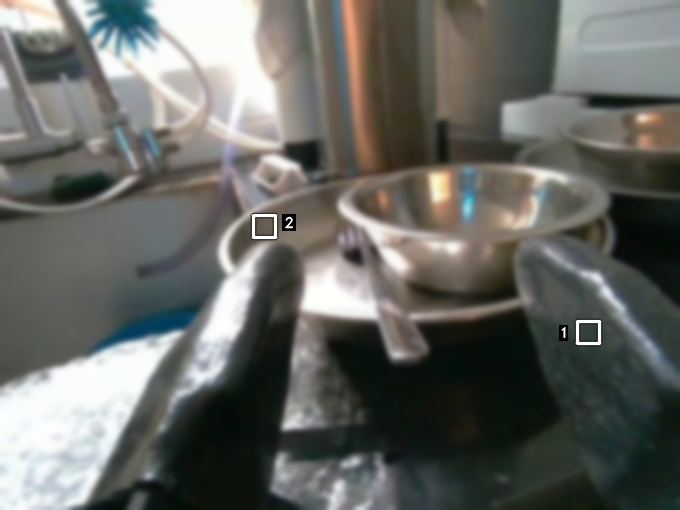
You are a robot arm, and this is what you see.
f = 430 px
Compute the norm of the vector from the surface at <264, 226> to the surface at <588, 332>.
8.2 inches
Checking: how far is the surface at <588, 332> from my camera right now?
2.7 inches
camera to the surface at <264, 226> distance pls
10.2 inches
